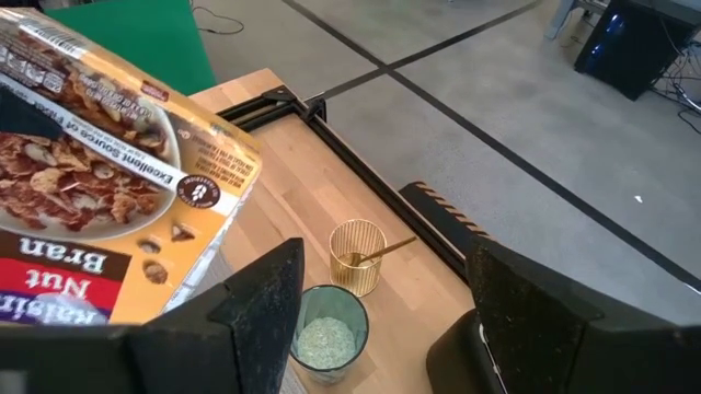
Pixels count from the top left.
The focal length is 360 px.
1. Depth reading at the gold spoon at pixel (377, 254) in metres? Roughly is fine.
0.50 m
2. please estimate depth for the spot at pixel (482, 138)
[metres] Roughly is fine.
2.10 m
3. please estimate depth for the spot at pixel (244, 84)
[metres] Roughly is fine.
0.86 m
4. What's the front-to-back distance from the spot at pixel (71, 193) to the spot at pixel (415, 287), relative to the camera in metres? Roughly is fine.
0.27 m
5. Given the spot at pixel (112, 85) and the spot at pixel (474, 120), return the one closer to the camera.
the spot at pixel (112, 85)
